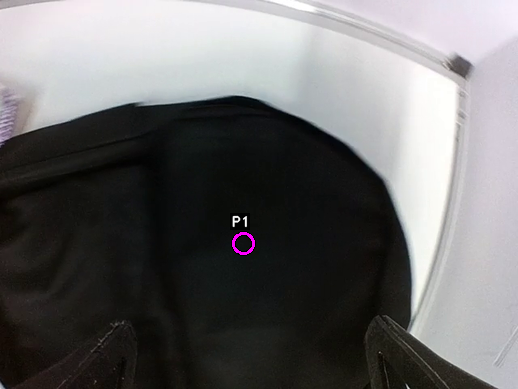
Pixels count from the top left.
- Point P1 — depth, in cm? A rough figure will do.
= 23
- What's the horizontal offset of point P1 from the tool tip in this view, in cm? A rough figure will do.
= left: 1
